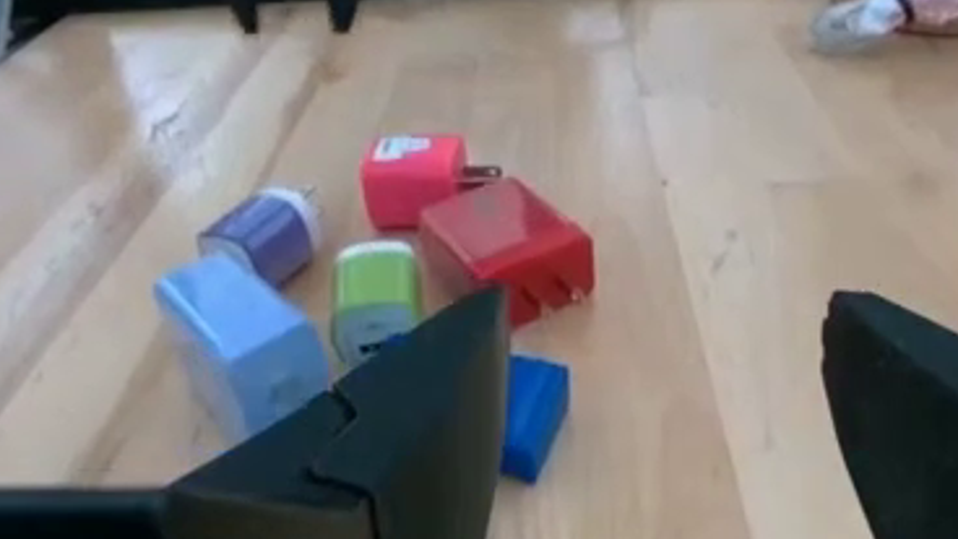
1. Counting the red block near x=501, y=238 and the light blue block near x=251, y=347, how many lie further right in the image than the light blue block near x=251, y=347: one or none?
one
2. If an object sitting exactly at the photo's centre swapped places with the light blue block near x=251, y=347, which way would the light blue block near x=251, y=347 move, left or right?
right
